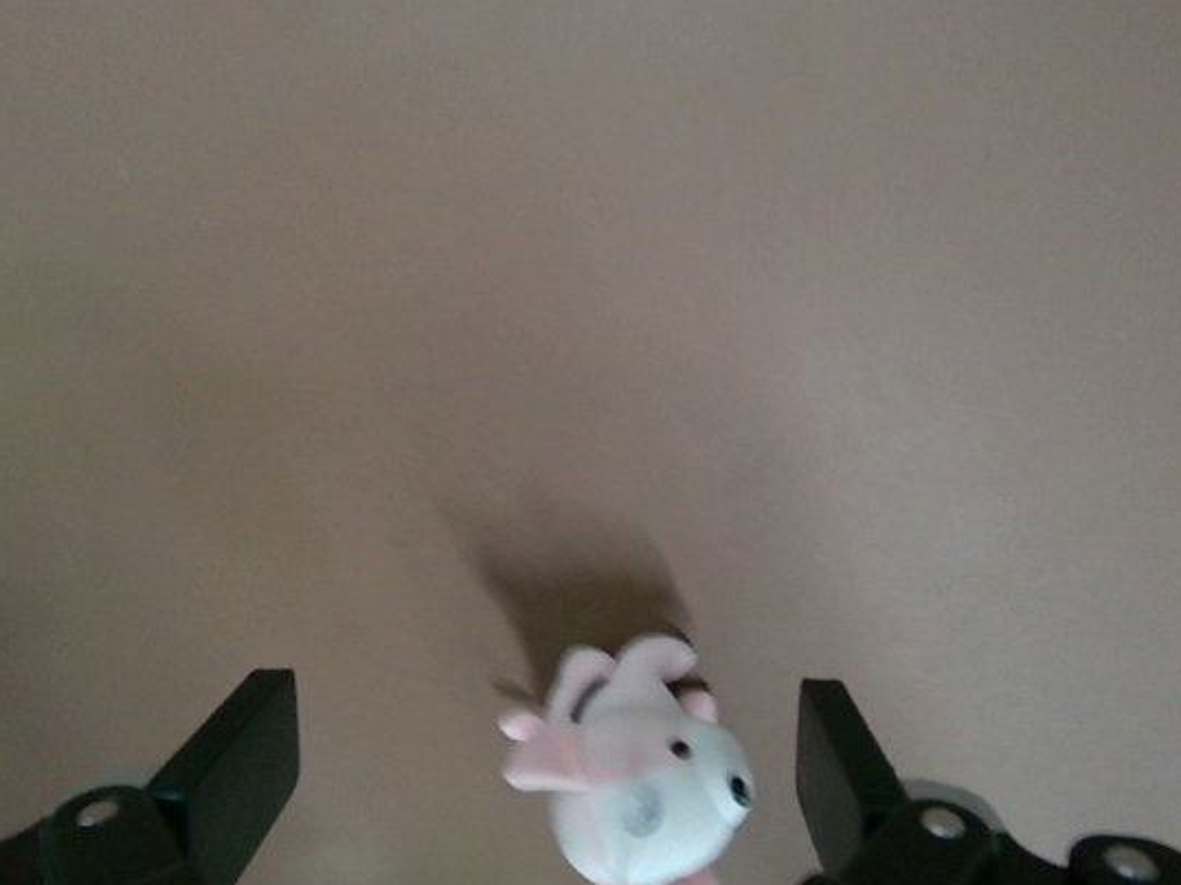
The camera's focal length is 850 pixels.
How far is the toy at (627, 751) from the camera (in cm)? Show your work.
Actual size ≈ 14.4 cm
Edges: (560, 663), (710, 861)
Size in the image = √((710 - 560)² + (861 - 663)²) = 248 px
Distance = focal length · actual size / size in the image = 850 · 14.4 / 248 = 49.4 cm
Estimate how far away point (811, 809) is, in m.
0.14
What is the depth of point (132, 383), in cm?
54.3
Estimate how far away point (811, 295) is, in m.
0.48
